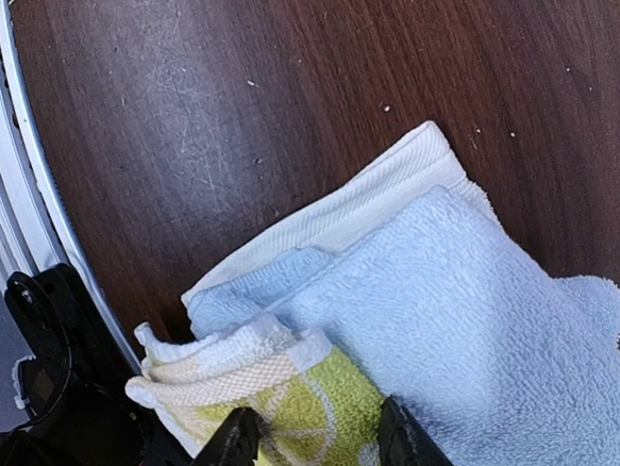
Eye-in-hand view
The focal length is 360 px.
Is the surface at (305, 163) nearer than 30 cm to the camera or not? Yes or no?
yes
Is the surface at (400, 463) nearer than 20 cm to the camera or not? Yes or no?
yes
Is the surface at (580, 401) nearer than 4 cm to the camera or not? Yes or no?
no
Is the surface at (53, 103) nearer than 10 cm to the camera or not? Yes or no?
no
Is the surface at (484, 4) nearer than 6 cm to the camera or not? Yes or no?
no
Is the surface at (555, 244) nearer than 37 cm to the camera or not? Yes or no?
yes
